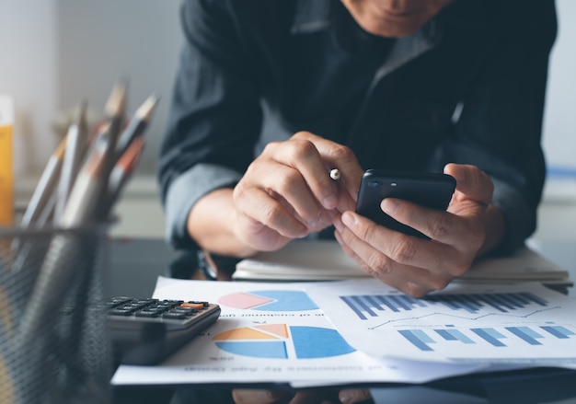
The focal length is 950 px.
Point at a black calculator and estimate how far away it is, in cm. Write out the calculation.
Pixel: (155, 327)
Edges: (110, 336), (219, 314)
Apparent size = sqrt((219 - 110)^2 + (336 - 314)^2) = 111 px
Actual size: about 7.3 cm
Distance = focal length * actual size / apparent size = 950 * 7.3 / 111 = 62.5 cm
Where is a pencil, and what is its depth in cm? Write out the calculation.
Pixel: (63, 248)
Edges: (23, 348), (104, 142)
Apparent size = sqrt((104 - 23)^2 + (348 - 142)^2) = 221 px
Actual size: about 11.5 cm
Distance = focal length * actual size / apparent size = 950 * 11.5 / 221 = 49.4 cm
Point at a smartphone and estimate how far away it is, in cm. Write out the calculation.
Pixel: (405, 190)
Edges: (358, 199), (455, 188)
Apparent size = sqrt((455 - 358)^2 + (199 - 188)^2) = 98 px
Actual size: about 7.6 cm
Distance = focal length * actual size / apparent size = 950 * 7.6 / 98 = 73.7 cm
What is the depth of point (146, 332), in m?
0.616
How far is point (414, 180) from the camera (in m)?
0.735
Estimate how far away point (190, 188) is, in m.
1.063
